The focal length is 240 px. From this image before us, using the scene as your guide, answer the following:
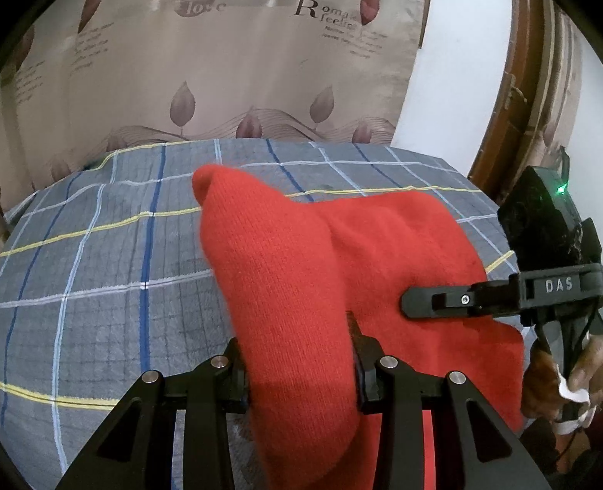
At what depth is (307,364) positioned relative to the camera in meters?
0.071

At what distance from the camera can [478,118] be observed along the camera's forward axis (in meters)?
0.593

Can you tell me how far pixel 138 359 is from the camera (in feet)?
0.431

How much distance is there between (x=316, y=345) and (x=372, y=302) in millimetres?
63

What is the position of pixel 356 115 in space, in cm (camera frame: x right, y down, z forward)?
(12.9, -30.7, 48.8)

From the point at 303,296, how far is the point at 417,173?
0.530 meters

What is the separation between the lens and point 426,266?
13.3 cm

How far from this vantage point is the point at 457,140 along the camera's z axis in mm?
642

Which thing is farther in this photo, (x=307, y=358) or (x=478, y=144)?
(x=478, y=144)

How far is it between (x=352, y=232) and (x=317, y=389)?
3.70 inches

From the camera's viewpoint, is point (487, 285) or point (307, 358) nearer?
point (307, 358)

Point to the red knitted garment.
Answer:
(302, 294)

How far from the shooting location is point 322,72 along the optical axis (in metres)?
0.377

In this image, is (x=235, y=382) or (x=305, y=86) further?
(x=305, y=86)

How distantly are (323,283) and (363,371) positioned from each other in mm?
38

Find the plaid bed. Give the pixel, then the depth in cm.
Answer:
(109, 263), 18.9 cm

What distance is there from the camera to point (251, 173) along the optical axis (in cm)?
36.1

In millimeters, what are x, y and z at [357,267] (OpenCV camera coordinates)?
(31, 13, 130)

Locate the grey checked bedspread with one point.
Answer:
(90, 263)

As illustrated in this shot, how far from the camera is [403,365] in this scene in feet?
0.239
